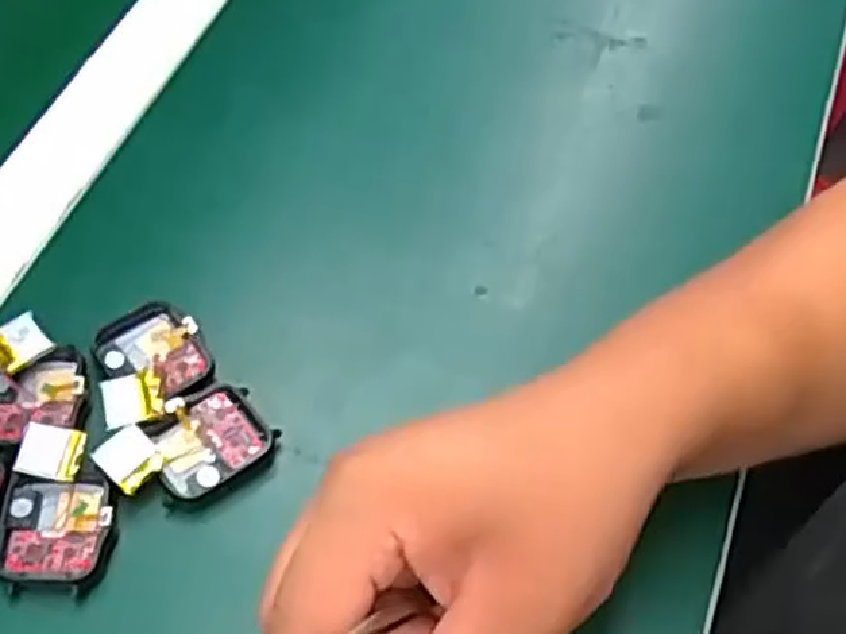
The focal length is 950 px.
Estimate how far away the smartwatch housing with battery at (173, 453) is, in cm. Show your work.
Edges: (114, 485), (261, 418)
Physical size ≈ 5.9 cm
Size in the image = √((261 − 114)² + (485 − 418)²) = 162 px
Distance from the camera = focal length × physical size / size in the image = 950 × 5.9 / 162 = 34.6 cm
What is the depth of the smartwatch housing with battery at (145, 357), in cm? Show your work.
Edges: (102, 405), (212, 356)
Physical size ≈ 4.6 cm
Size in the image = √((212 − 102)² + (405 − 356)²) = 120 px
Distance from the camera = focal length × physical size / size in the image = 950 × 4.6 / 120 = 36.4 cm
